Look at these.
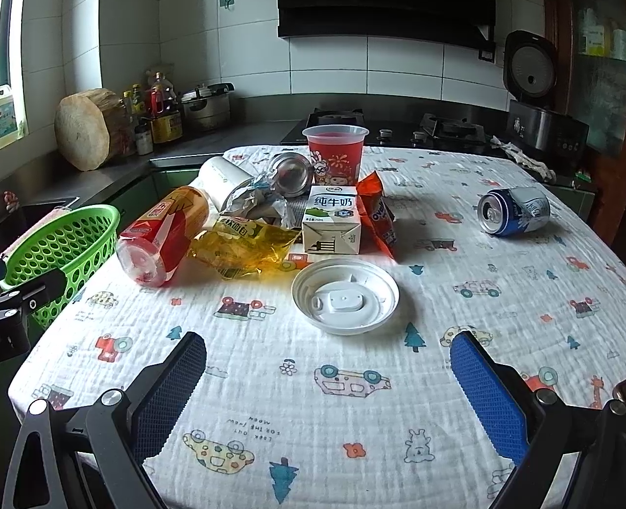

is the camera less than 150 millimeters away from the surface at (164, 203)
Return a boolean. False
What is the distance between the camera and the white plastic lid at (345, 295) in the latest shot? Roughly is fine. 278 millimeters.
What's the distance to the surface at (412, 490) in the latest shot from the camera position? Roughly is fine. 135 millimeters.
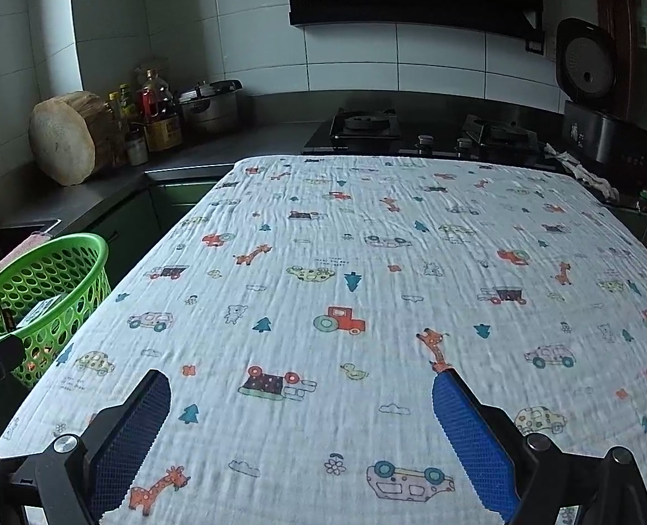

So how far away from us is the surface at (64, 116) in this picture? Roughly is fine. 710 millimeters.
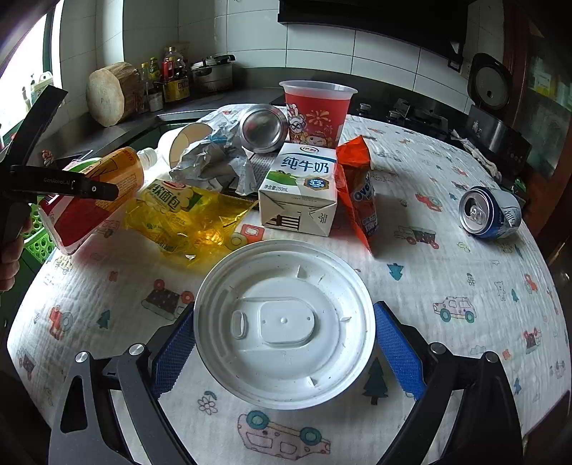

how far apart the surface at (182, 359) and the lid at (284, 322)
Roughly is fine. 56 millimeters.
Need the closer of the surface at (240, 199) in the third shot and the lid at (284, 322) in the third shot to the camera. The lid at (284, 322) in the third shot.
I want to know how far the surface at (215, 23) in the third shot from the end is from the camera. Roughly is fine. 1010 millimeters.
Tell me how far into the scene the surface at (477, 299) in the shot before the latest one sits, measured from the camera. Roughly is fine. 317 millimeters.
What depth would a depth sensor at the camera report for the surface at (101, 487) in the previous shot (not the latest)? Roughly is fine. 54 millimeters.
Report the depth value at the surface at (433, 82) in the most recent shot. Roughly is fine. 691 millimeters.
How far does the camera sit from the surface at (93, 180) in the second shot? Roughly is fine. 857 millimeters.
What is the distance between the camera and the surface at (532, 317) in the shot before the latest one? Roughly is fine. 289 millimeters.
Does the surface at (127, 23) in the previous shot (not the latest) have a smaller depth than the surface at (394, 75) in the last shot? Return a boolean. False
